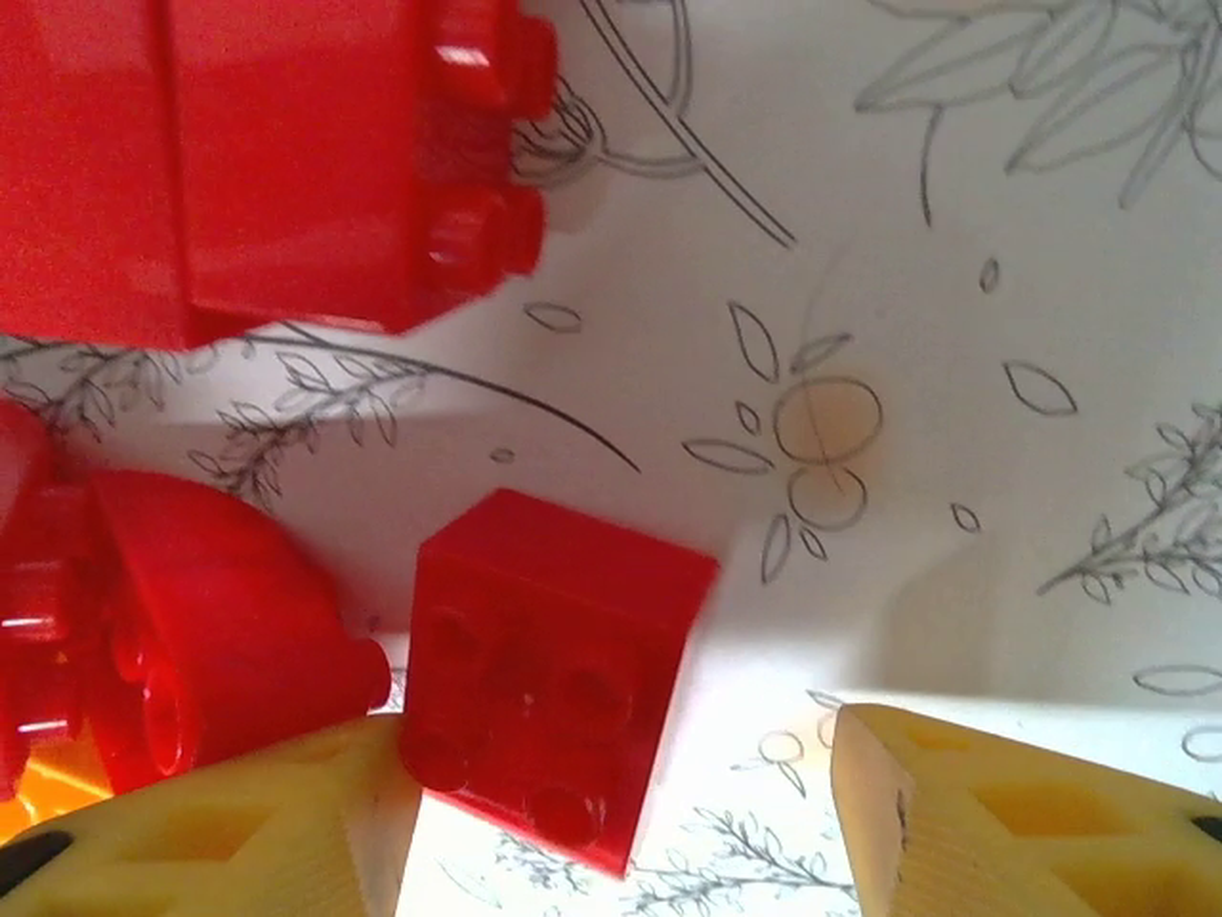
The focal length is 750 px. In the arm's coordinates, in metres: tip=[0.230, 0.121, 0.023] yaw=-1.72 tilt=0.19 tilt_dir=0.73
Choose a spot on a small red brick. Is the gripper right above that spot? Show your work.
Small red brick: at (554, 652)
Going straight down, the gripper lands at: (626, 742)
Error right in the picture ≈ -0.007 m
Error up in the picture ≈ 0.017 m
Picture right, in the arm's axes = (cos(yaw), sin(yaw)) = (cos(-1.72), sin(-1.72)) = (-0.149, -0.989)
Picture up, in the arm's axes = (-sin(yaw), cos(yaw)) = (0.989, -0.149)
Move = error right × picture right + error up × picture up = -0.007 × (-0.149, -0.989) + 0.017 × (0.989, -0.149) = (0.018, 0.004) m
Target = tip + move = (0.230, 0.121) + (0.018, 0.004) = (0.248, 0.125) m
Length of the move = √(0.018² + 0.004²) = 0.018 m
Lined up (within 0.02 m)? 0.018 < 0.02, so yes
